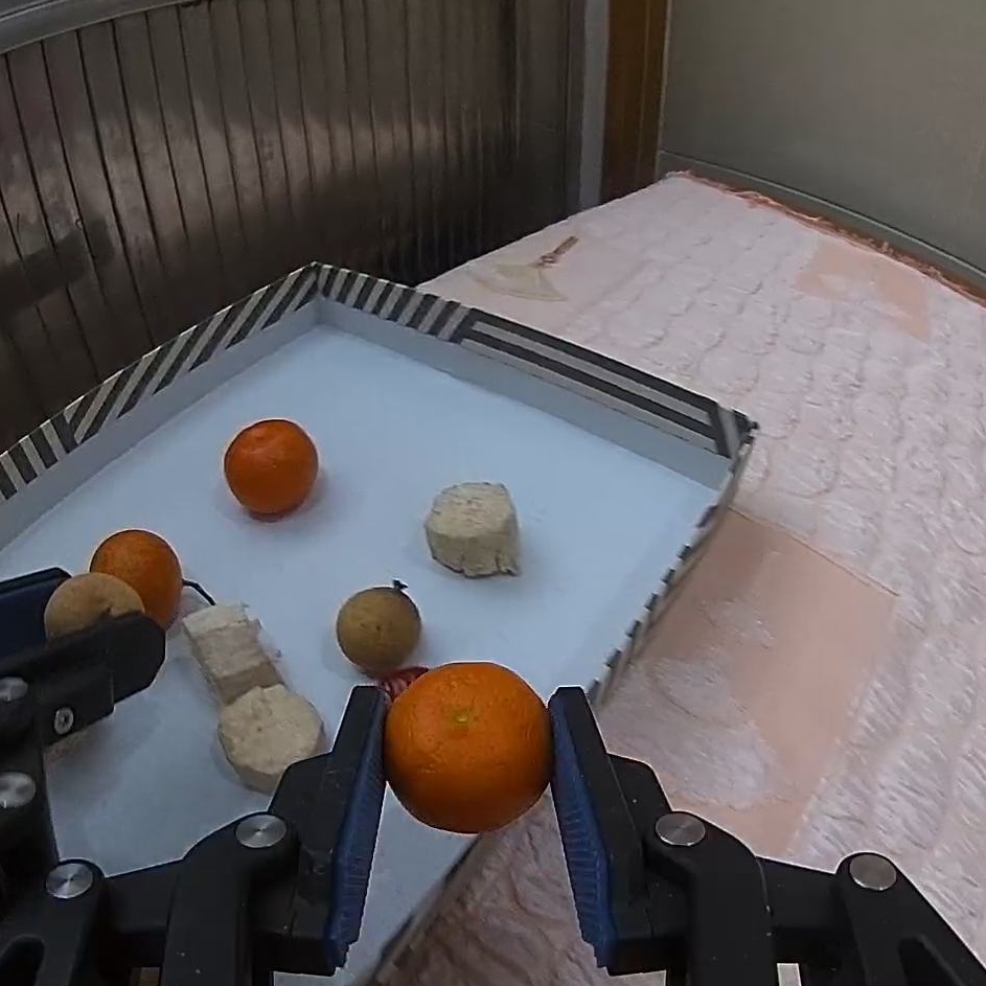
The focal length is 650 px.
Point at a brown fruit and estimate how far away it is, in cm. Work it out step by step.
Pixel: (377, 625)
Edge pixels: (358, 592), (401, 665)
Span in pixels = √((401 - 358)² + (665 - 592)²) = 85 px
Real span ≈ 2.3 cm
Distance = focal length × real span / span in pixels = 650 × 2.3 / 85 = 17.6 cm
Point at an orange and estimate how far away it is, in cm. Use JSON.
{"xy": [471, 758], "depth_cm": 10.2}
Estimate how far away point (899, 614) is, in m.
0.19
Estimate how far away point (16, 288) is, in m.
0.28
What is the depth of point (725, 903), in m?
0.06
